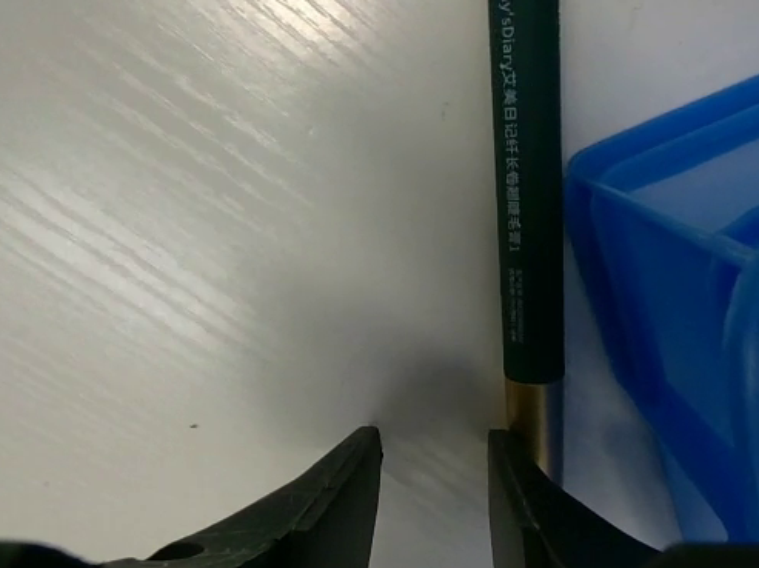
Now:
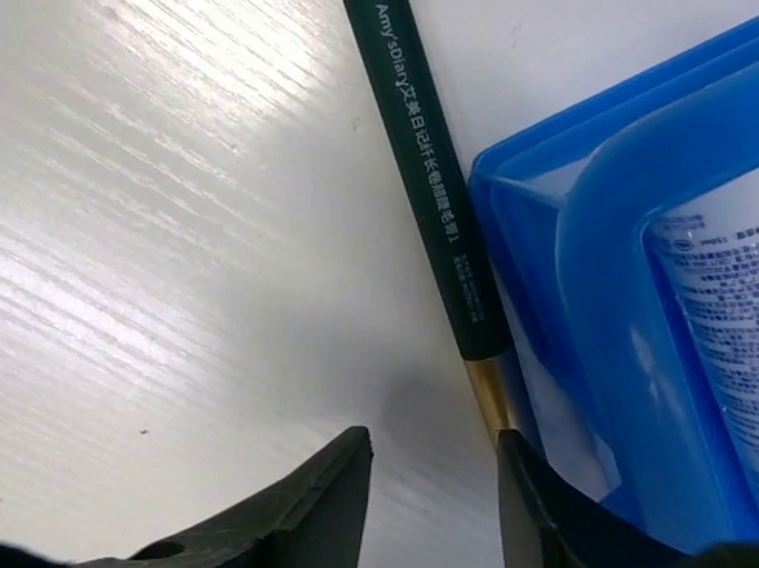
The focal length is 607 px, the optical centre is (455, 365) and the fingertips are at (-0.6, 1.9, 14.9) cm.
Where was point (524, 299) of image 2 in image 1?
[612, 319]
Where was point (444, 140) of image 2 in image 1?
[550, 137]
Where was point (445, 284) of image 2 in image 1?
[503, 289]
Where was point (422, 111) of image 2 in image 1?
[519, 102]
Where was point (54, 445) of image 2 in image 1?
[102, 433]
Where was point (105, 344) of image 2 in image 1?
[160, 332]
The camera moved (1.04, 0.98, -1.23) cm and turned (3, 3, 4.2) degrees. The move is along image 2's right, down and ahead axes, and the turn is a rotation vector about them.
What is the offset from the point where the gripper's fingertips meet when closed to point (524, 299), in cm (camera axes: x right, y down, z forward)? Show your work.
In image 1: (612, 319)
Lens distortion: small
With the camera's turn undone = (612, 319) rotated by (-3, -3, -4.2) degrees = (576, 341)
Shift in x = 576 - 524 = 52 px
Pixels from centre = 576 - 455 = 121 px
Depth = (focal length · move right - pixels from centre · move ahead) / shift = (607 · 1.04 - 121 · (-1.23)) / 52 = (631.28 - (-148.83)) / 52 = 780.11 / 52 = 15.0 cm
Right of the camera = (x - centre x) · depth / focal length = (524 - 455) · 15.0 / 607 = 1.7 cm
Down from the camera = (y - centre y) · depth / focal length = (299 - 365) · 15.0 / 607 = -1.6 cm
Offset = (right, down, depth) - fingertips = (1.7, -1.6, 15.0) - (-0.6, 1.9, 14.9) = (2.3, -3.5, 0.1) cm
If I closed now, would that point be between the fingertips? no
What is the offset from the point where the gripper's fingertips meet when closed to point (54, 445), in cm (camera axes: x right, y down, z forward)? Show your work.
In image 1: (102, 433)
Lens distortion: small
With the camera's turn undone = (102, 433) rotated by (-3, -3, -4.2) degrees = (62, 496)
Shift in y = 496 - 445 = 51 px
Pixels from centre = 496 - 365 = 131 px
Depth = (focal length · move down - pixels from centre · move ahead) / shift = (607 · 0.98 - 131 · (-1.23)) / 51 = (594.86 - (-161.13)) / 51 = 755.99 / 51 = 14.8 cm
Right of the camera = (x - centre x) · depth / focal length = (54 - 455) · 14.8 / 607 = -9.8 cm
Down from the camera = (y - centre y) · depth / focal length = (445 - 365) · 14.8 / 607 = 2.0 cm
Offset = (right, down, depth) - fingertips = (-9.8, 2.0, 14.8) - (-0.6, 1.9, 14.9) = (-9.2, 0.1, -0.1) cm
If I closed now, would that point be between the fingertips? no
